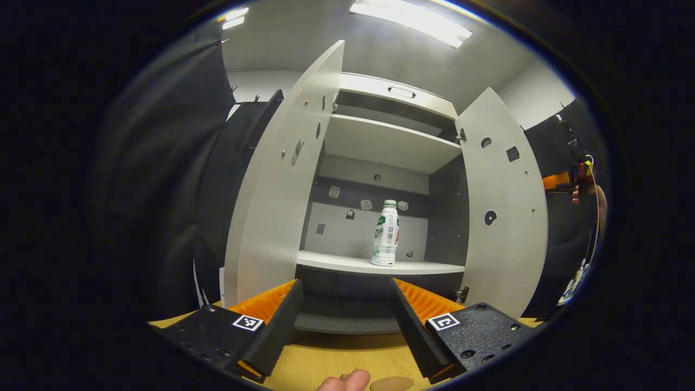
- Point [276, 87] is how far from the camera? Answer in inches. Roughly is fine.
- 61 inches
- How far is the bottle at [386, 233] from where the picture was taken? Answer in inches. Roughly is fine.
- 17 inches
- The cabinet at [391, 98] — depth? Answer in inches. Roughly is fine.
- 20 inches
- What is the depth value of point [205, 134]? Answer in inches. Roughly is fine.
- 25 inches
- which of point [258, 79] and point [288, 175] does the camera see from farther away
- Point [258, 79]
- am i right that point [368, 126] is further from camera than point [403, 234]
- No
